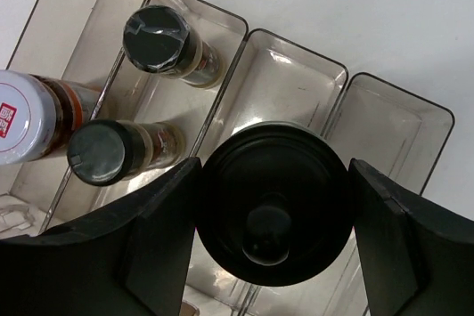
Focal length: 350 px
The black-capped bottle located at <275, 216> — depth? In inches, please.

Depth: 4.0 in.

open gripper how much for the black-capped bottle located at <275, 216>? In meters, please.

Around 0.057 m, I'd say.

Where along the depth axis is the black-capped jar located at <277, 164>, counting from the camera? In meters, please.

The depth is 0.122 m.

